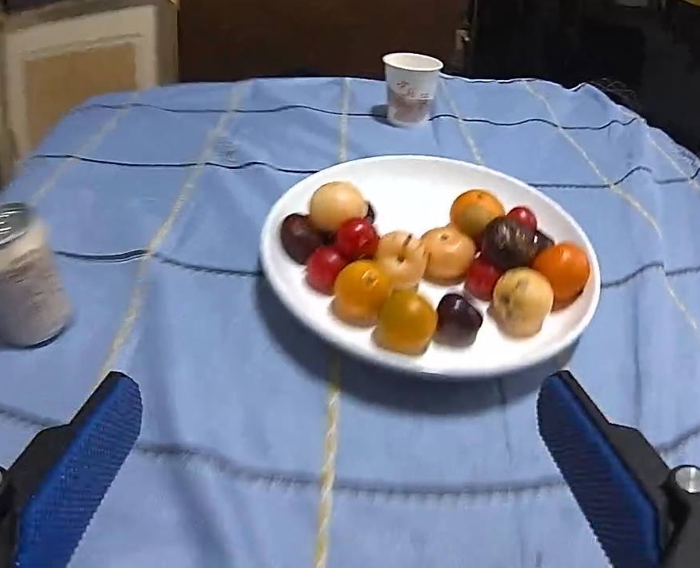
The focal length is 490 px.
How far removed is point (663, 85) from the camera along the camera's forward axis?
1310 mm

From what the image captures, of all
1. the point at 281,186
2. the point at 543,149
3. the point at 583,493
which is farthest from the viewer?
the point at 543,149

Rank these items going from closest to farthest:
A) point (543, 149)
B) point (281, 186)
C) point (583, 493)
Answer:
1. point (583, 493)
2. point (281, 186)
3. point (543, 149)

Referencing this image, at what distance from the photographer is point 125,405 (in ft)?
0.325

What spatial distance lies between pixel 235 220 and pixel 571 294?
0.286 metres

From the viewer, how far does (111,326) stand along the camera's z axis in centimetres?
32.4

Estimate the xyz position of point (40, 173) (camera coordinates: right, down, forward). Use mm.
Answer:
(-347, -118, 458)

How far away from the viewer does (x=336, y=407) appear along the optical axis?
29.0 centimetres

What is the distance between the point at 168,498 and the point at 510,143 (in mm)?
539

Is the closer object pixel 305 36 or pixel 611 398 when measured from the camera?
pixel 611 398

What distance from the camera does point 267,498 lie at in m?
0.242

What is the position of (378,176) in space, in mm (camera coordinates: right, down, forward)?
(26, -99, 442)

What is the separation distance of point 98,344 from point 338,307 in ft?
0.563

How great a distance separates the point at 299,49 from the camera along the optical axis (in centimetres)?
127.6

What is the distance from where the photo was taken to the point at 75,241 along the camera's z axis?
38.9 centimetres

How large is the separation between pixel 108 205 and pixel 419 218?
0.978 ft

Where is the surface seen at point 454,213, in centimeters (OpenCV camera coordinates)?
(8.5, -5.7, 38.8)

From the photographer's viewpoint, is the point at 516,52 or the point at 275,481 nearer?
the point at 275,481

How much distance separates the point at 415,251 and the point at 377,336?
6.6 cm

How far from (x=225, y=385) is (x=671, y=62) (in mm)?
1706

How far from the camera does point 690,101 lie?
135.0cm

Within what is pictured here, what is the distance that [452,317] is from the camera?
0.305m
